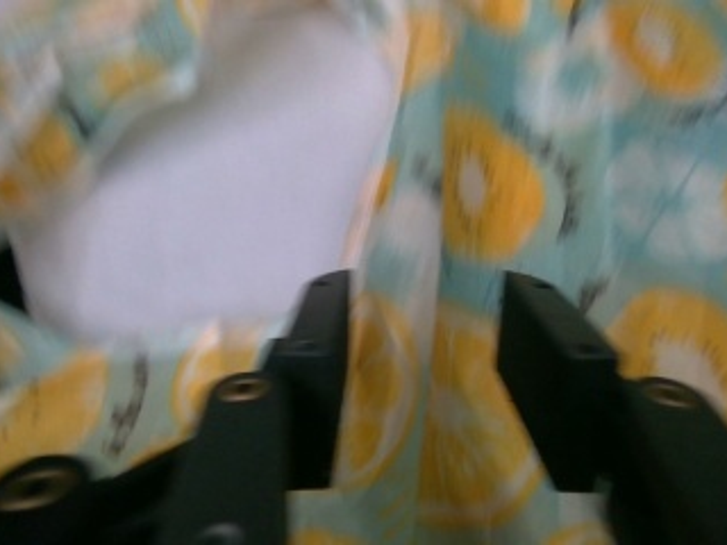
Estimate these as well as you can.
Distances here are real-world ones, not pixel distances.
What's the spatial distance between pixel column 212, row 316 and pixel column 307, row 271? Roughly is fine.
31 mm.
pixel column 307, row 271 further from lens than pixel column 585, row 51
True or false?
False.
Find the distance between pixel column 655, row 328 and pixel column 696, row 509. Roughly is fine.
97 mm.
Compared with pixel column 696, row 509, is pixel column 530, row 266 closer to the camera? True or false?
False.
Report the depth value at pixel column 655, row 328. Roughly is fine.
130 mm.
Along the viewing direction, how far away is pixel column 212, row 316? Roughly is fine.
145 mm.
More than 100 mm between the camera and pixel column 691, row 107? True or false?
True.
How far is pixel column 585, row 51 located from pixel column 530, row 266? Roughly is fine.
96 mm.
